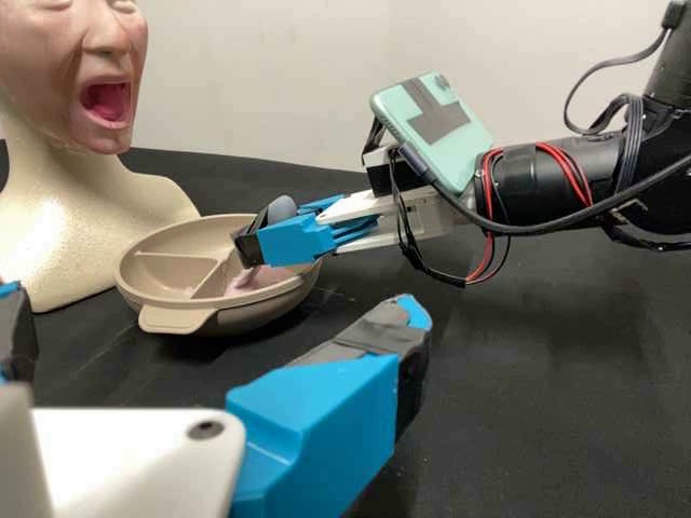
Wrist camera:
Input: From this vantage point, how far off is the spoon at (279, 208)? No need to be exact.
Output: about 36 cm
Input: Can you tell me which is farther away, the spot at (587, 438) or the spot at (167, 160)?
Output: the spot at (167, 160)
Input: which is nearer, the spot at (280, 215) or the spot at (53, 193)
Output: the spot at (280, 215)
